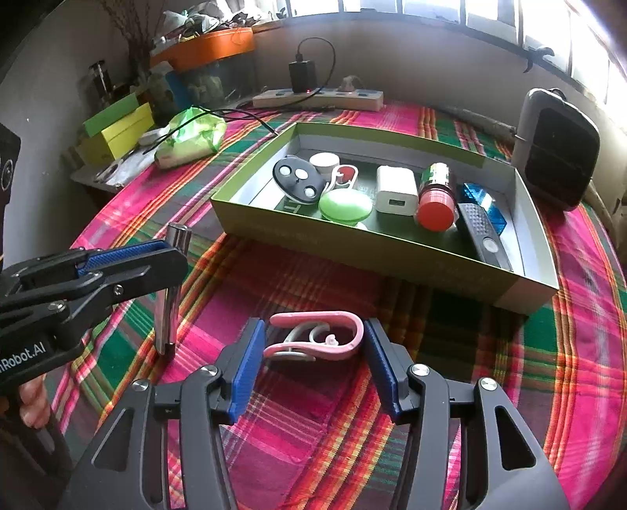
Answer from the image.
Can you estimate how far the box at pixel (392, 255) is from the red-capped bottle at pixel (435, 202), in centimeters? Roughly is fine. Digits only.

6

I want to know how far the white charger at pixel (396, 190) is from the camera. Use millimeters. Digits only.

164

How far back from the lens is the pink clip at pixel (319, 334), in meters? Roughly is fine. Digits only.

0.12

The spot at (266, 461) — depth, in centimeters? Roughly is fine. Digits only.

9

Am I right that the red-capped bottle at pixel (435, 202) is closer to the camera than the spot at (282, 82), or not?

yes

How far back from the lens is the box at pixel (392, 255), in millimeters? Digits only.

128

